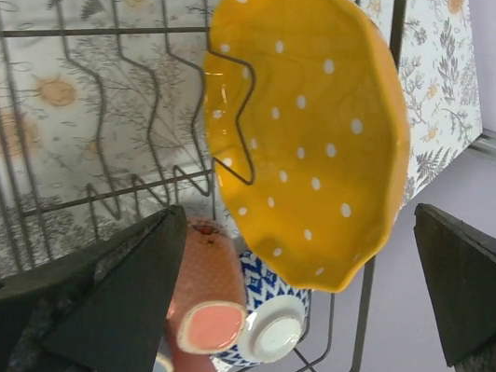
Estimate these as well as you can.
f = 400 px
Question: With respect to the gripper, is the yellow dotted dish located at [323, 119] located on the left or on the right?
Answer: Right

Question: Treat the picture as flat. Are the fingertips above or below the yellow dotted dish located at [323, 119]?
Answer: Below

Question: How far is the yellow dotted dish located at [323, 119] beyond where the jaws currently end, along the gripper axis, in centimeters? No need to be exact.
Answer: 8 centimeters

